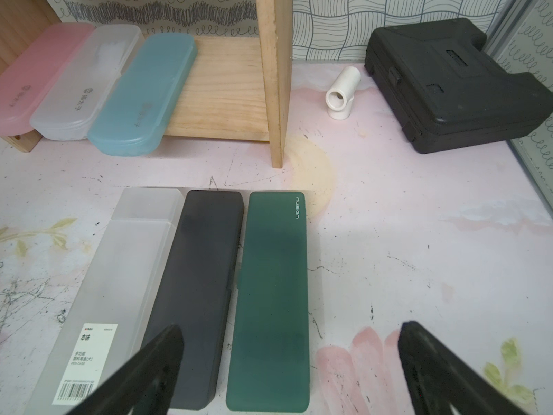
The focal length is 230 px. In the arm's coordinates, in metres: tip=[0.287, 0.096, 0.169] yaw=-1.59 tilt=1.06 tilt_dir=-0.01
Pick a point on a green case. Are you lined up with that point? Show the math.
Green case: at (269, 363)
Going straight down, the gripper lands at: (289, 355)
Offset right in the picture ≈ -0.018 m
Offset up in the picture ≈ -0.006 m
Picture right, in the arm's axes = (cos(yaw), sin(yaw)) = (cos(-1.59), sin(-1.59)) = (-0.019, -1.000)
Picture up, in the arm's axes = (-sin(yaw), cos(yaw)) = (1.000, -0.019)
Move = offset right × picture right + offset up × picture up = -0.018 × (-0.019, -1.000) + (-0.006) × (1.000, -0.019) = (-0.006, 0.018) m
Goal = tip + move = (0.287, 0.096) + (-0.006, 0.018) = (0.281, 0.114) m
Length of the move = √((-0.006)² + 0.018²) = 0.019 m
Lined up (within 0.02 m)? 0.019 < 0.02, so yes
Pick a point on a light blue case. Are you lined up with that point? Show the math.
Light blue case: at (127, 130)
Going straight down, the gripper lands at: (289, 355)
Offset right in the picture ≈ -0.183 m
Offset up in the picture ≈ 0.192 m
Picture right, in the arm's axes = (cos(yaw), sin(yaw)) = (cos(-1.59), sin(-1.59)) = (-0.019, -1.000)
Picture up, in the arm's axes = (-sin(yaw), cos(yaw)) = (1.000, -0.019)
Move = offset right × picture right + offset up × picture up = -0.183 × (-0.019, -1.000) + 0.192 × (1.000, -0.019) = (0.195, 0.179) m
Goal = tip + move = (0.287, 0.096) + (0.195, 0.179) = (0.482, 0.275) m
Length of the move = √(0.195² + 0.179²) = 0.265 m
Lined up (within 0.02 m)? 0.265 ≥ 0.02, so no
